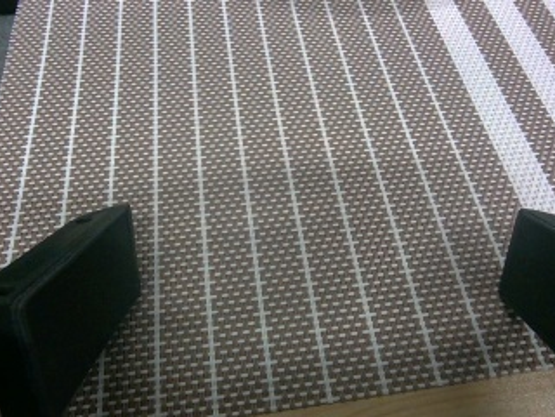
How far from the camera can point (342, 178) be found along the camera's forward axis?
0.356ft

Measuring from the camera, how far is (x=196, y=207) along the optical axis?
0.105 meters

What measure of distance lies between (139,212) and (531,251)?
0.310ft

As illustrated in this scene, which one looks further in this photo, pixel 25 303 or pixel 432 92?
pixel 432 92

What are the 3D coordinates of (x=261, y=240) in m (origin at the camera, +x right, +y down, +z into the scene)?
(-0.004, 0.009, 0.100)

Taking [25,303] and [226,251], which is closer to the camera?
[25,303]

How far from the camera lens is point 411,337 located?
0.293 feet

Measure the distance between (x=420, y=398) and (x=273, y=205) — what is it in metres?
0.059

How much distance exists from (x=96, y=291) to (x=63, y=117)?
0.244 feet

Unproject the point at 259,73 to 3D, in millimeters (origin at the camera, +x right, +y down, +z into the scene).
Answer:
(-6, -45, 126)

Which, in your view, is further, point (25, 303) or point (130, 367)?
point (130, 367)

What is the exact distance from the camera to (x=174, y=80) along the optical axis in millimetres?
125

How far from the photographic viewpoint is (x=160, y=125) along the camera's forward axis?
117 mm

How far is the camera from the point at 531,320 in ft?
0.250

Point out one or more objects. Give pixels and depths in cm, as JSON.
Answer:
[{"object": "striped placemat", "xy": [280, 174], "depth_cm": 10.9}]

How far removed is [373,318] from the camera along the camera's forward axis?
91 mm

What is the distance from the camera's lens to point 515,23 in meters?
0.136

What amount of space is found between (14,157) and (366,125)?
10.6cm
